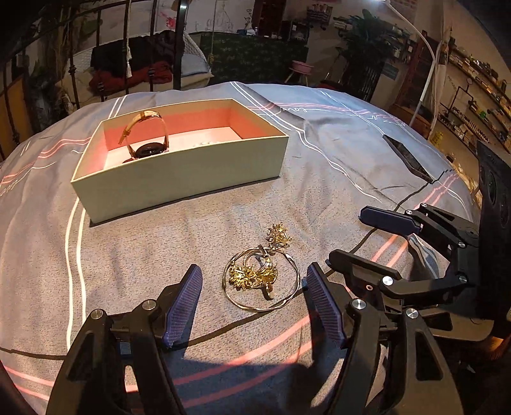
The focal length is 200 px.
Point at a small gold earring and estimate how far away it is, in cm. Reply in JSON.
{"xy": [278, 235], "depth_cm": 15.5}
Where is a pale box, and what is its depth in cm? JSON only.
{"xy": [179, 172], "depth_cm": 14.8}
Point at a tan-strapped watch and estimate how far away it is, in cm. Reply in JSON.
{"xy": [147, 140], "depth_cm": 23.7}
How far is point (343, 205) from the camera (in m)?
0.187
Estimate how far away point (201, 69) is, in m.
1.104
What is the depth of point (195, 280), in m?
0.105
